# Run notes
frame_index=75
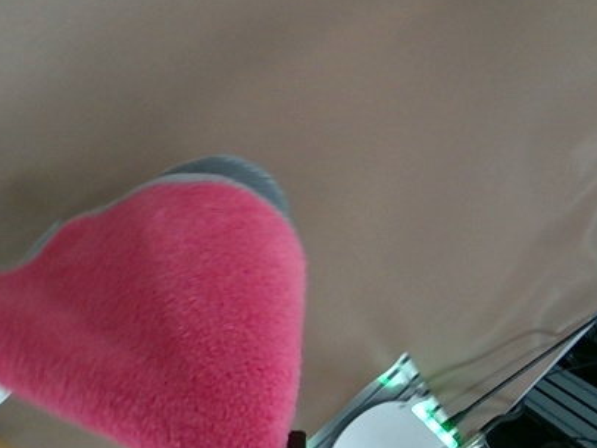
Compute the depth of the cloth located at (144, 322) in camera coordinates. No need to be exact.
155mm

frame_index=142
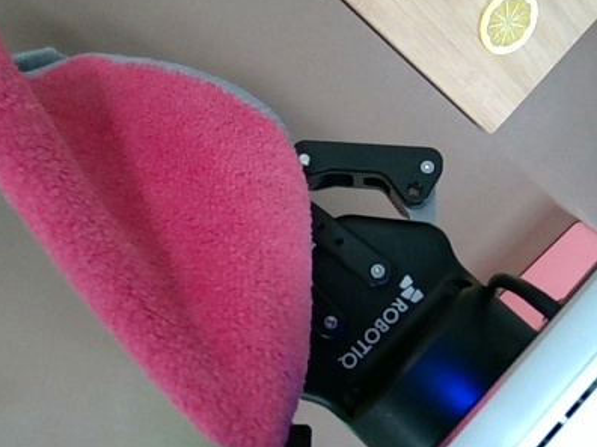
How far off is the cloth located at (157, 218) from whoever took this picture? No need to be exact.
159mm

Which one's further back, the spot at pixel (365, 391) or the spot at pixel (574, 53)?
the spot at pixel (574, 53)

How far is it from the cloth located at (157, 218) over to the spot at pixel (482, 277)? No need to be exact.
657mm

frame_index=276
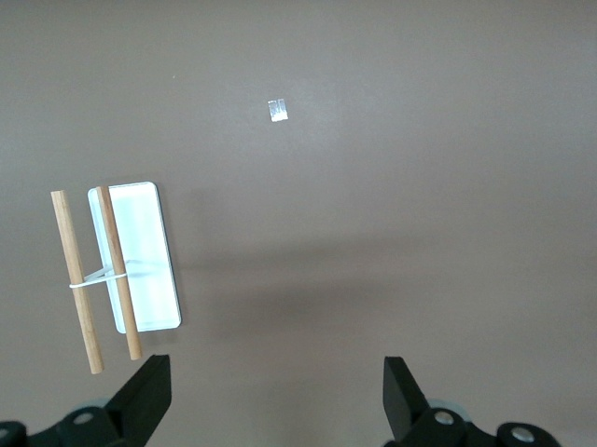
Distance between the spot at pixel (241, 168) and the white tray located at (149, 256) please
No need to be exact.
203mm

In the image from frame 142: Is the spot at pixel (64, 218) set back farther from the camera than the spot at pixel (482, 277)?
no

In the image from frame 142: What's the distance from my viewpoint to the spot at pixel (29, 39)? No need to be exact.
414mm

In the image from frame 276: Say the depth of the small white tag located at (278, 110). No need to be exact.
537mm

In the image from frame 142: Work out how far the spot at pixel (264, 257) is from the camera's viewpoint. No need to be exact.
151mm

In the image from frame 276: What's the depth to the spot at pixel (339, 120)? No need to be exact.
538mm

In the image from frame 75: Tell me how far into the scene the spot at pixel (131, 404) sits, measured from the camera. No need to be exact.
140mm

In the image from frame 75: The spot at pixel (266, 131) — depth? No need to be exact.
529mm

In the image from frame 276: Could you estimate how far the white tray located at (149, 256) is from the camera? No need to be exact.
570mm

